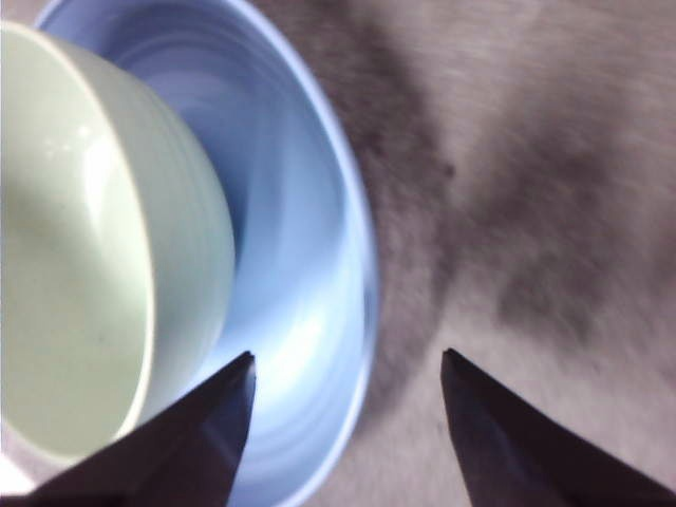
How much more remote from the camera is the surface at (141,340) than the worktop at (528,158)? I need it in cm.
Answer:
About 7.4 cm further away.
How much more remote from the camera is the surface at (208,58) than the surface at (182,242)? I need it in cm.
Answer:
About 4.9 cm further away.
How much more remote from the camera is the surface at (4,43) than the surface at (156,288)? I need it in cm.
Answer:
About 2.3 cm further away.
